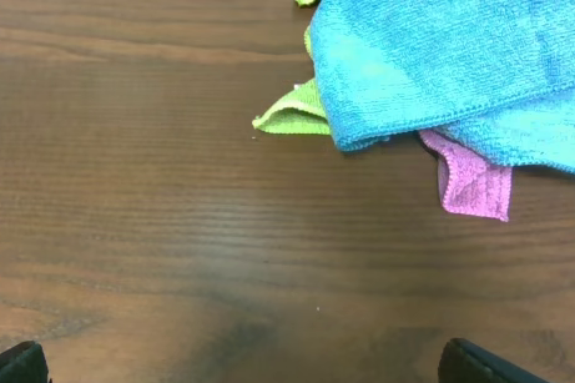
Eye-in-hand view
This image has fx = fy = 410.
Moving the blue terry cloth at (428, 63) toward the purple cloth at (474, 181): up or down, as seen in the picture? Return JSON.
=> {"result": "down"}
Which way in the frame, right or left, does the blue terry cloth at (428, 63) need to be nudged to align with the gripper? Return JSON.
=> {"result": "left"}
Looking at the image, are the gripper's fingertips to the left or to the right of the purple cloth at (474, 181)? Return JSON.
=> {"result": "left"}
